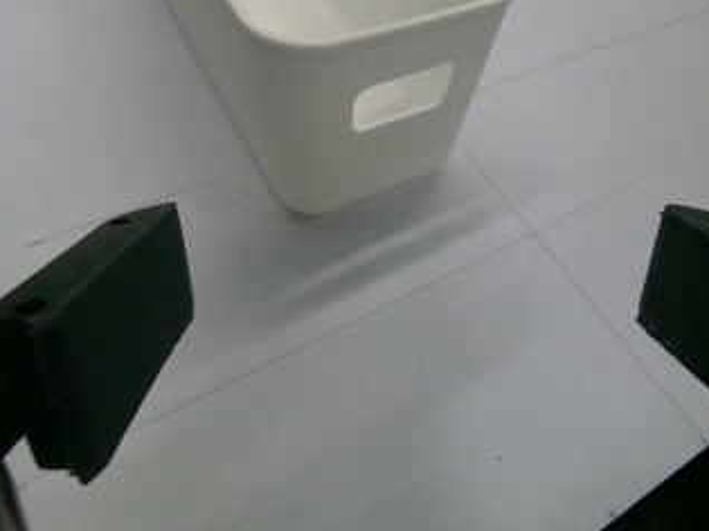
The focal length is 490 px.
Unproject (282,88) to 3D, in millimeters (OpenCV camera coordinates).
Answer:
(-22, -55, 153)

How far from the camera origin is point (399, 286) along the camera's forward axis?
207mm

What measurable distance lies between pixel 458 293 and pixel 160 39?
0.220 m

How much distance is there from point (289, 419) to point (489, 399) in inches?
2.97

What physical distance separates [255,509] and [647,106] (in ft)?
0.943

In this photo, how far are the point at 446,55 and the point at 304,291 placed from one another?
0.105 meters

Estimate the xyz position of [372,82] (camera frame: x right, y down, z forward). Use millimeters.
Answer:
(6, -60, 160)

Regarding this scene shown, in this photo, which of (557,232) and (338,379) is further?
(557,232)

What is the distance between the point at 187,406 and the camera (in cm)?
17.9

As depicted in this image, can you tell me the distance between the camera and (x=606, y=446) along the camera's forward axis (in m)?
0.176

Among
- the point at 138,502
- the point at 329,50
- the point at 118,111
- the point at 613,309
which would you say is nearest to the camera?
the point at 329,50

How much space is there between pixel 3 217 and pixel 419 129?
0.592ft

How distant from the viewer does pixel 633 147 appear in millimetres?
255

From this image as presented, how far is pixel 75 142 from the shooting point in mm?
239

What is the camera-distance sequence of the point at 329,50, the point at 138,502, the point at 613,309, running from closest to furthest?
1. the point at 329,50
2. the point at 138,502
3. the point at 613,309

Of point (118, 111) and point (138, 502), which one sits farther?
point (118, 111)

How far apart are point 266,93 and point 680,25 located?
31.1 centimetres

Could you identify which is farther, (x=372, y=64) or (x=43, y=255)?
(x=43, y=255)

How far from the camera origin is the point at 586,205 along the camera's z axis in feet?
0.766

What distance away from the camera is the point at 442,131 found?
0.207m

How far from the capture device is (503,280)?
0.210 m

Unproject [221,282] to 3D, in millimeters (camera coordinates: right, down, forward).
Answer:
(-54, 7, 205)

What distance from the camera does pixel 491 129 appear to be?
25.6 cm
